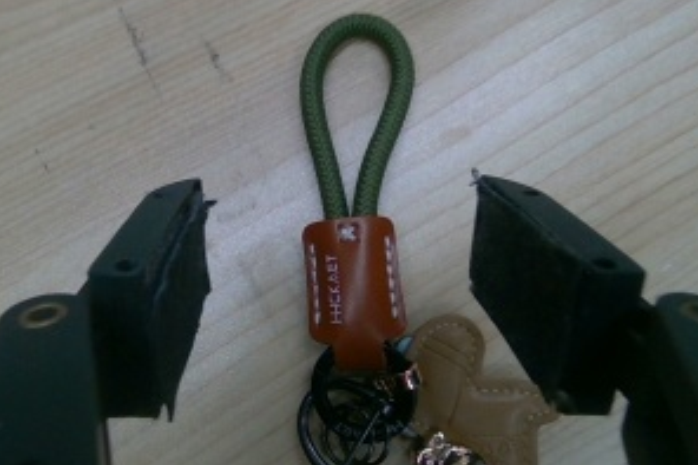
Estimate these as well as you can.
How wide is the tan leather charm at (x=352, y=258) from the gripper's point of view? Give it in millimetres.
About 23 mm
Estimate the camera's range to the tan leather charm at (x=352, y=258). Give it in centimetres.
About 13.3 cm
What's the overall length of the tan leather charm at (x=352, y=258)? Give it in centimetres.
About 3.9 cm
